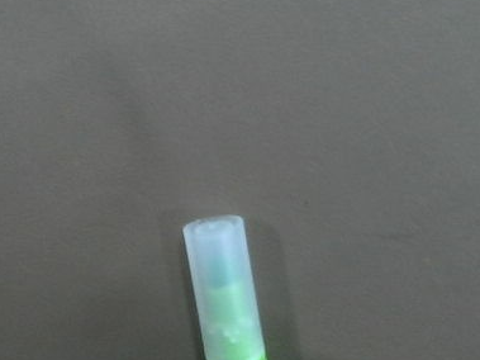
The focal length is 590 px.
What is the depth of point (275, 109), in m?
0.156
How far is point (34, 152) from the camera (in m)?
0.156
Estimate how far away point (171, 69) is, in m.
0.155
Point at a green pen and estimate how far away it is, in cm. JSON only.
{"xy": [214, 240], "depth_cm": 15.0}
